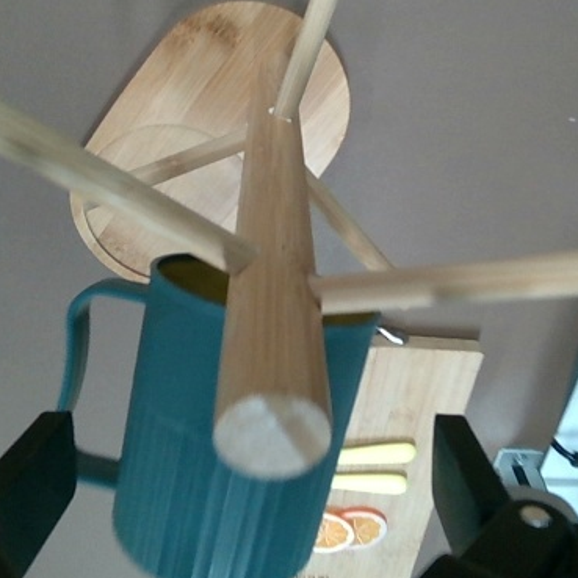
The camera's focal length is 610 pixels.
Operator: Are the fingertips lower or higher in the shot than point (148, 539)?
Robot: Higher
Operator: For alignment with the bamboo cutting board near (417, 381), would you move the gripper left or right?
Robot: Right
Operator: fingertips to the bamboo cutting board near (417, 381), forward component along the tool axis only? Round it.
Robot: Roughly 0.31 meters
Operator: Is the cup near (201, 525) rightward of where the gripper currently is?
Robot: No
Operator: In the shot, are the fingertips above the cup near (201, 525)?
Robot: Yes
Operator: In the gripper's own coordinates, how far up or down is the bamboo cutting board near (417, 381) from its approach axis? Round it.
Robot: 0.09 meters down
